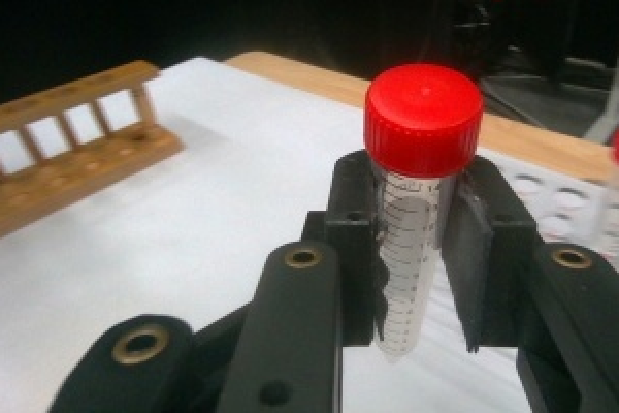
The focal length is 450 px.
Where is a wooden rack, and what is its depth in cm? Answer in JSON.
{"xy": [21, 195], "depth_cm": 36.8}
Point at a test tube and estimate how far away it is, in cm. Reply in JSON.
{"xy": [424, 106], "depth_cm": 6.7}
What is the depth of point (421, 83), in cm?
7.1
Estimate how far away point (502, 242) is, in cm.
6.7
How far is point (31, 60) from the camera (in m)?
1.035
